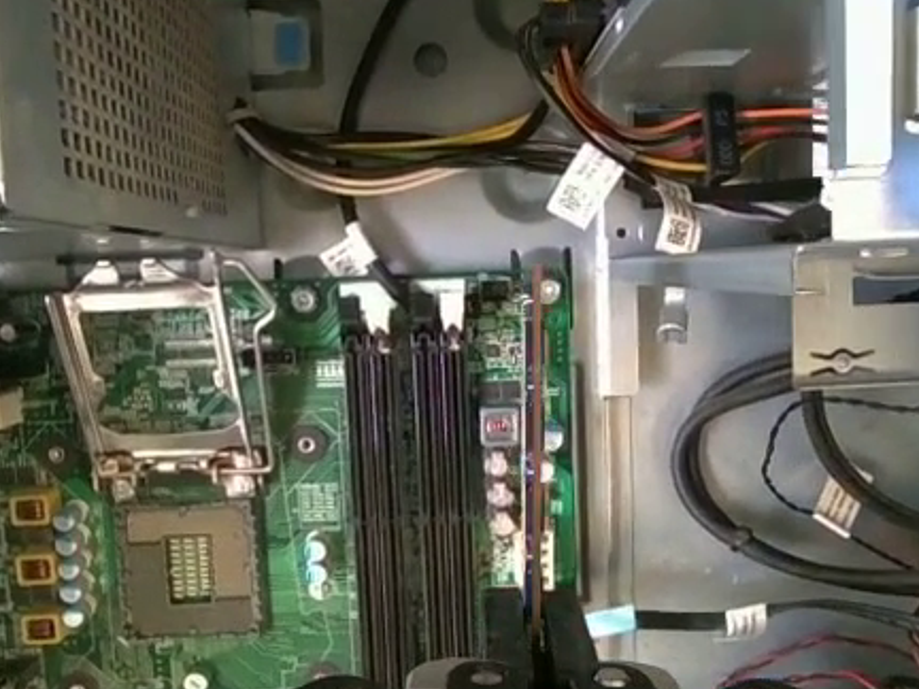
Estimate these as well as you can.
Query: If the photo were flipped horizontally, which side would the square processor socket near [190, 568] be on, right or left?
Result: right
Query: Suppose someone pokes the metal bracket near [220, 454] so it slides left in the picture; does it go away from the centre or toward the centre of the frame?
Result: away from the centre
